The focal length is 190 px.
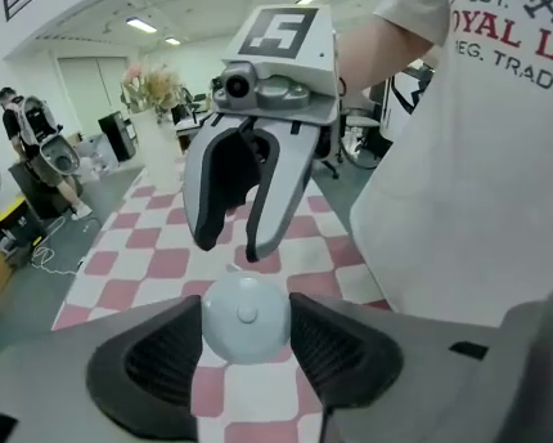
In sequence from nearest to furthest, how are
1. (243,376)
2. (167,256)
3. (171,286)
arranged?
(243,376) → (171,286) → (167,256)

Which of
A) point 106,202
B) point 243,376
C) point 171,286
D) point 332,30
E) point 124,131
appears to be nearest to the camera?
point 332,30

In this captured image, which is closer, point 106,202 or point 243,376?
point 243,376

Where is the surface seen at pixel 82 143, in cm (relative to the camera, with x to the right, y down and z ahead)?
(-337.0, -132.5, 222.3)

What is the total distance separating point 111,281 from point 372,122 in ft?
8.229

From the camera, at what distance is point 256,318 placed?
9.9 cm

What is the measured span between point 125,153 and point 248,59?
4545 mm

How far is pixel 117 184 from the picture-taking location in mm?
2225

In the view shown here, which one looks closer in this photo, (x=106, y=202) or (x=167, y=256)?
(x=167, y=256)

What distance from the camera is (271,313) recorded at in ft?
0.336

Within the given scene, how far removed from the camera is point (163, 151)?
0.473 meters

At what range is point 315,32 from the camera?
9.9cm

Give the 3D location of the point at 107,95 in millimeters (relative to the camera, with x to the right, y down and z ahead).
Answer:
(-4267, -3209, 3209)

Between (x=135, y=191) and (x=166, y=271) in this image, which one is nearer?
(x=166, y=271)

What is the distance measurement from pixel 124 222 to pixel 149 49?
693.7 cm

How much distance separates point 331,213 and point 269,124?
341mm

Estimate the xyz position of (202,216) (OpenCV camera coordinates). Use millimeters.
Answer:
(-49, -3, 124)

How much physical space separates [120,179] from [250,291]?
3.343 m

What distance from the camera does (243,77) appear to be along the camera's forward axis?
0.116 metres

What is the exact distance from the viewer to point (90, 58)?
7.576 ft

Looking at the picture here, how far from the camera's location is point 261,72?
0.119m

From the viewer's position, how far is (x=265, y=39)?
108 mm

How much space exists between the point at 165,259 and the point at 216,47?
271.85 inches
